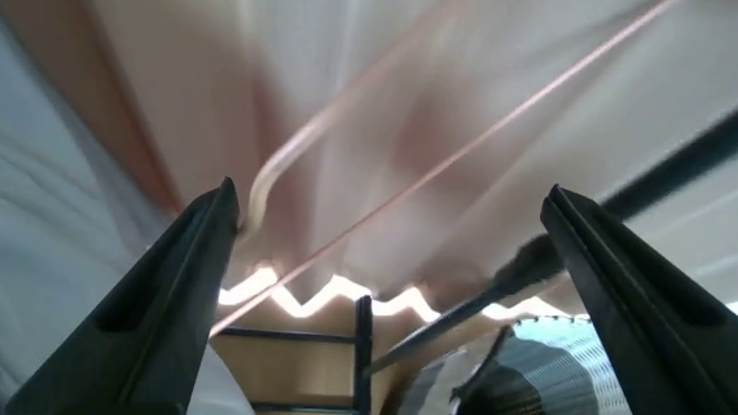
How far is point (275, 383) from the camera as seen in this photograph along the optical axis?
0.979 metres

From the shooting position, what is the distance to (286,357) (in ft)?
3.297

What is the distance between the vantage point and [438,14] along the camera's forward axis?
423 millimetres

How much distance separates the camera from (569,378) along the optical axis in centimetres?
87.2

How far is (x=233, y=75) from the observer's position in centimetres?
47.8

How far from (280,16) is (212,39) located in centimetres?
7.9

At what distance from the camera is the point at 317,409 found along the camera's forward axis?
97.9cm

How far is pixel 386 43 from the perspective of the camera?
0.453m

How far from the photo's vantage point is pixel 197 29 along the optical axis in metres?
0.422

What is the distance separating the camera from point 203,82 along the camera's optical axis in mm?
484

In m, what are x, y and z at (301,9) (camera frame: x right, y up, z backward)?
(-0.066, 0.192, -0.408)

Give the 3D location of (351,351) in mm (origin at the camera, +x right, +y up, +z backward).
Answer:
(-43, -364, -1045)

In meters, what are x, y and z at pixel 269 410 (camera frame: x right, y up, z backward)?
(-0.230, -0.475, -0.957)
